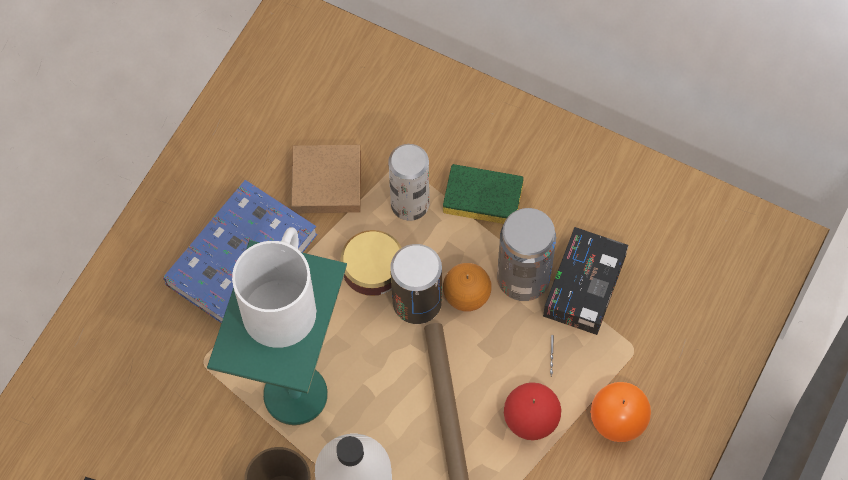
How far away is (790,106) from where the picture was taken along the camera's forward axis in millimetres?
2385

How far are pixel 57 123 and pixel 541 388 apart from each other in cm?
134.8

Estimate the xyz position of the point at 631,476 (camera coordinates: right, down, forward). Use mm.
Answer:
(267, 304, 2236)

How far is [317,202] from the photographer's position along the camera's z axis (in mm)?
2373

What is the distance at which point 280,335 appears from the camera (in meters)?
1.976

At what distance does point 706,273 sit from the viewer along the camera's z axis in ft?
7.723

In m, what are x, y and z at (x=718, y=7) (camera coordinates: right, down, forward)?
(0.384, -0.303, 2.270)

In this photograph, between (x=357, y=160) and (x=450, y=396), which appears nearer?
(x=450, y=396)

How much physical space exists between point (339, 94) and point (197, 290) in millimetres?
364

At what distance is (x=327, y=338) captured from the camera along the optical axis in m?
2.316

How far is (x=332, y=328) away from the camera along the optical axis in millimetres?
2322

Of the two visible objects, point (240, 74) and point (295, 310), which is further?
point (240, 74)

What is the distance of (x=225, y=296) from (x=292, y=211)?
0.151 metres

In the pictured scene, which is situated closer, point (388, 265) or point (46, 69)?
point (388, 265)

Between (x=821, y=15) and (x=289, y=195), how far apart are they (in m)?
0.754

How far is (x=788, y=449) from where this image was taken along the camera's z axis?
240.6 centimetres

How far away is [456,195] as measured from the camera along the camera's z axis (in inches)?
93.46

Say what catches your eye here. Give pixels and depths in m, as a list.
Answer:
- book [226,243]: 2.345 m
- can [416,283]: 2.215 m
